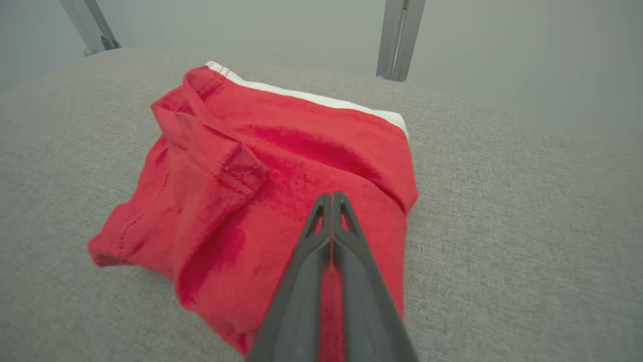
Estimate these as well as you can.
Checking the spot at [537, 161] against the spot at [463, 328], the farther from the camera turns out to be the spot at [537, 161].
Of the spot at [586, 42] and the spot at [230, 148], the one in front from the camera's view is the spot at [230, 148].
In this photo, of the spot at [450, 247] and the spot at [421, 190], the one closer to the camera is the spot at [450, 247].
